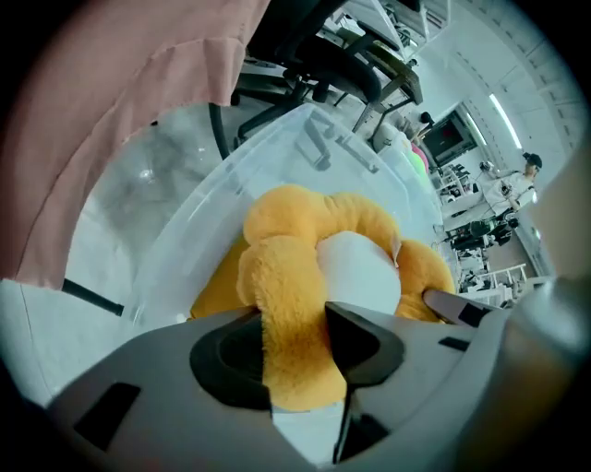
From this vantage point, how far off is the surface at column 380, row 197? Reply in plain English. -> The camera's distance to the surface at column 380, row 197 comes out to 46.0 centimetres.
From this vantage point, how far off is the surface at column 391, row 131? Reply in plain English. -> The camera's distance to the surface at column 391, row 131 comes out to 95.9 centimetres.
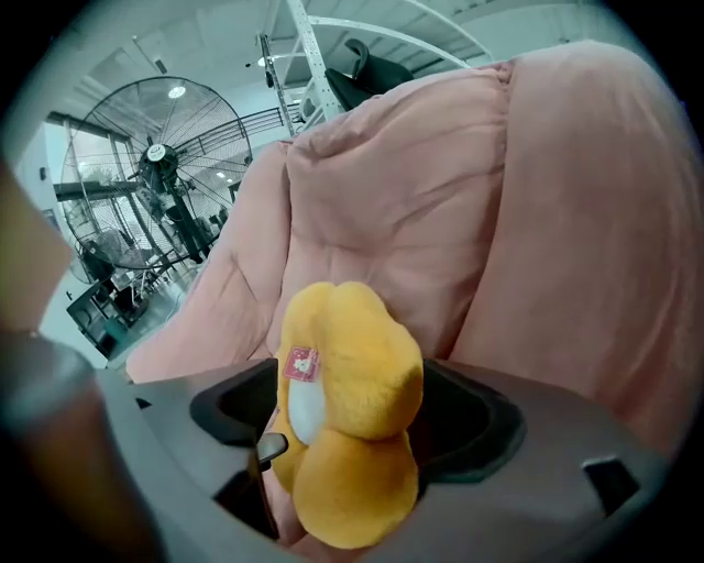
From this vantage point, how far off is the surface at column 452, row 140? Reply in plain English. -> The camera's distance to the surface at column 452, row 140 comes out to 10.8 centimetres.
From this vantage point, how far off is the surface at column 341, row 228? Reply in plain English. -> The camera's distance to the surface at column 341, row 228 comes out to 23.0 centimetres.
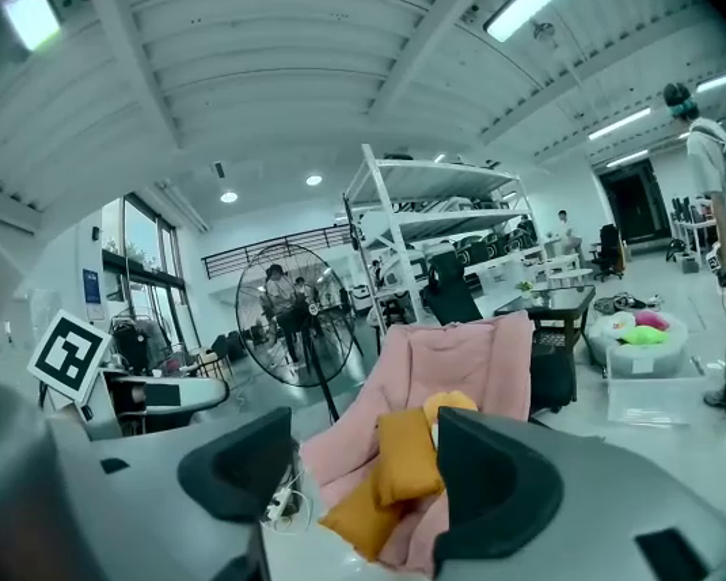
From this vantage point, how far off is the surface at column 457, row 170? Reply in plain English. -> The camera's distance to the surface at column 457, row 170 comes out to 150.2 centimetres.
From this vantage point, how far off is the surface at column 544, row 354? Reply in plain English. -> The camera's distance to the surface at column 544, row 354 comes out to 54.0 centimetres.
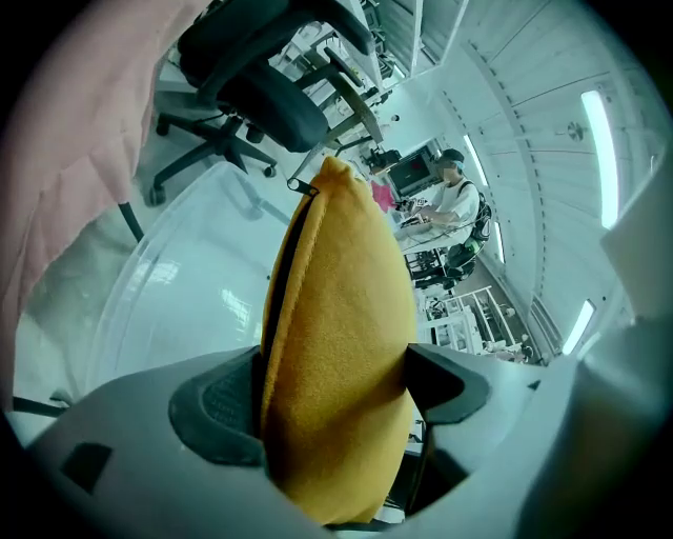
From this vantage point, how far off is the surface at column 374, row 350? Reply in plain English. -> The camera's distance to the surface at column 374, row 350 comes out to 8.5 centimetres.
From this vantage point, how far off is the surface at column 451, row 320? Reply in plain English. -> The camera's distance to the surface at column 451, row 320 comes out to 167.9 centimetres.
